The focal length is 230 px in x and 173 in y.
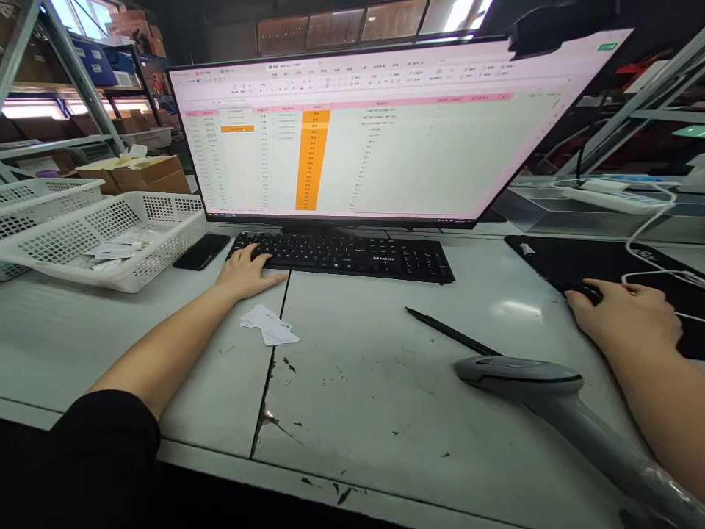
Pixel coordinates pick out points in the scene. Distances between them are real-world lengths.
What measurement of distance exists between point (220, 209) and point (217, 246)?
122mm

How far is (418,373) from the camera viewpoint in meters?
0.361

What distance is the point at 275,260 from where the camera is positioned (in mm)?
469

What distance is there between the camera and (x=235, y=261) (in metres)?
0.408

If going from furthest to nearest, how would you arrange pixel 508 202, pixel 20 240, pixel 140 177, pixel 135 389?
pixel 508 202 → pixel 140 177 → pixel 20 240 → pixel 135 389

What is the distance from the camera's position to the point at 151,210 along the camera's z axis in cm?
53.0

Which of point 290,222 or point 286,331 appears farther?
point 290,222

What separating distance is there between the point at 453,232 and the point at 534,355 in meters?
0.429

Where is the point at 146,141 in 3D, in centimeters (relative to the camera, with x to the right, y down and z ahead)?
(-132.2, -112.4, 117.3)

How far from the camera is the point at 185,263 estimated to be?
1.394ft

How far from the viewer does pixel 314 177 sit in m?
0.429

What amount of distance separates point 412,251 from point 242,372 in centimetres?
44.3

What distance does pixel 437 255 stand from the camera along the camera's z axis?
1.874 ft

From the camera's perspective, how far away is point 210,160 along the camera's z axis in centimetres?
36.2

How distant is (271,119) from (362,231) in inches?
15.71

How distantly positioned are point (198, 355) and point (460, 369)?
13.34 inches

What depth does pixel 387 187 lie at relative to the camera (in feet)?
1.557

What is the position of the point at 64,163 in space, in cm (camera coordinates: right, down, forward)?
(-117.5, -58.7, 60.6)

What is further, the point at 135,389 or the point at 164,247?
the point at 164,247

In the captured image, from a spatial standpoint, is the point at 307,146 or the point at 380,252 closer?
the point at 307,146

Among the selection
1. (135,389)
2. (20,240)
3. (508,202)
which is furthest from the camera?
(508,202)

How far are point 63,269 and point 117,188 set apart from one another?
17.36 inches

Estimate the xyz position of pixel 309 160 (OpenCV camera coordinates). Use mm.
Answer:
(-70, -237, 401)
